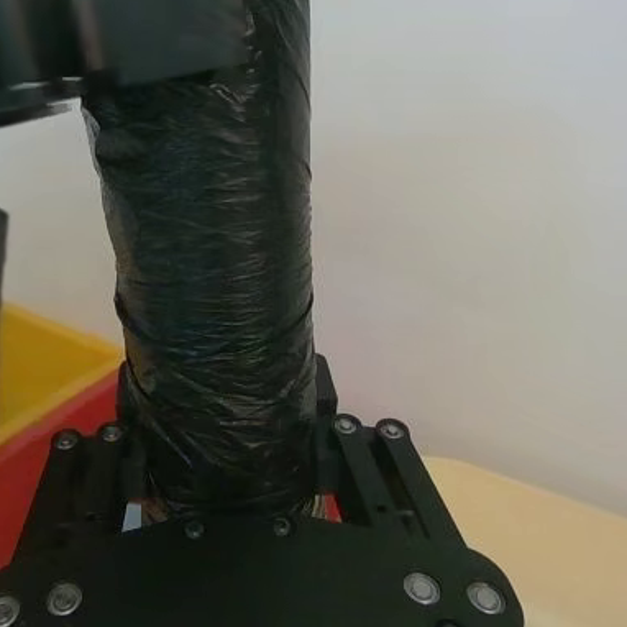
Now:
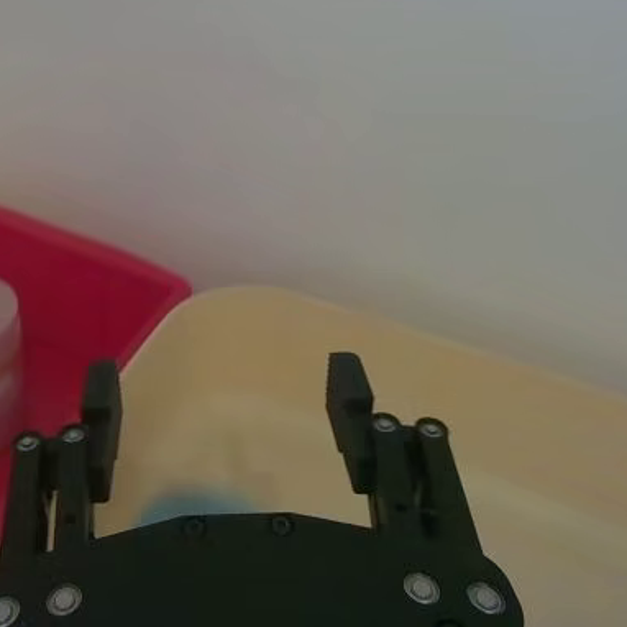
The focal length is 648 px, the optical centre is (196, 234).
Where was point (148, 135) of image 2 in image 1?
[322, 313]
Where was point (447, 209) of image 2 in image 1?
[605, 390]
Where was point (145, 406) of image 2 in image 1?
hidden
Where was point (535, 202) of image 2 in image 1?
out of view
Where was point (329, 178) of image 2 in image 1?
[491, 358]
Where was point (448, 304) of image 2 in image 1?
[609, 481]
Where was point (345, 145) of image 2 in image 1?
[508, 329]
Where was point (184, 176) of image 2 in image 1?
[352, 351]
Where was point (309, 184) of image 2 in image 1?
[472, 363]
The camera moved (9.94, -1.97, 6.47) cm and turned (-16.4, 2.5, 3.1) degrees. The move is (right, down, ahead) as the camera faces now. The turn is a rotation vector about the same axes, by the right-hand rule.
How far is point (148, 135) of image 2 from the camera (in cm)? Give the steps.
Same point in image 1: (322, 313)
Lens distortion: small
Corrected for the turn = (322, 313) rotated by (16.4, -2.5, -3.1) degrees = (293, 120)
Shift in x = 293 - 148 = 145 px
Pixels from centre = 293 - 196 = 97 px
Depth = (focal length * move right - pixels from centre * move ahead) / shift = (648 * 9.94 - 97 * 6.47) / 145 = (6441.12 - 627.59) / 145 = 5813.53 / 145 = 40.1 cm
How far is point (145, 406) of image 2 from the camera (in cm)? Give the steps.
Same point in image 1: hidden, so can't triangulate
Depth by eye ~ 31.7 cm
